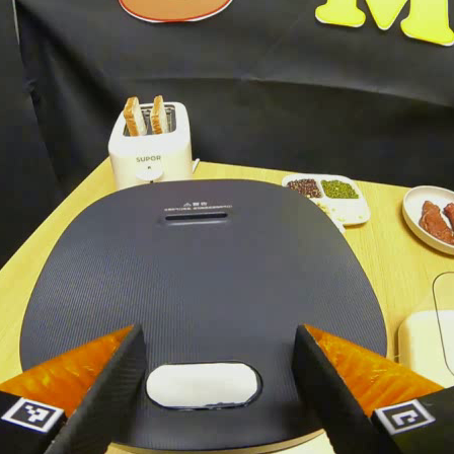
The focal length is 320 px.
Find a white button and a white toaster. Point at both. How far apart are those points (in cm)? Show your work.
White button: at (203, 384), depth: about 12.5 cm
White toaster: at (149, 143), depth: about 40.5 cm
Gap in the image plane: about 20.3 cm
Depth gap = 40.5 - 12.5 = 28.0 cm
Total distance = sqrt(gap in the image plane^2 + depth gap^2) = sqrt(20.3^2 + 28.0^2) = 34.6 cm
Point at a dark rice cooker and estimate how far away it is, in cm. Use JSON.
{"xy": [193, 280], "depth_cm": 17.8}
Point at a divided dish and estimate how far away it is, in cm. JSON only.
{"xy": [329, 194], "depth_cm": 56.3}
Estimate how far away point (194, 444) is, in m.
0.10
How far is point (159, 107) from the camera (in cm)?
47.3
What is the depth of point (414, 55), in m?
0.55
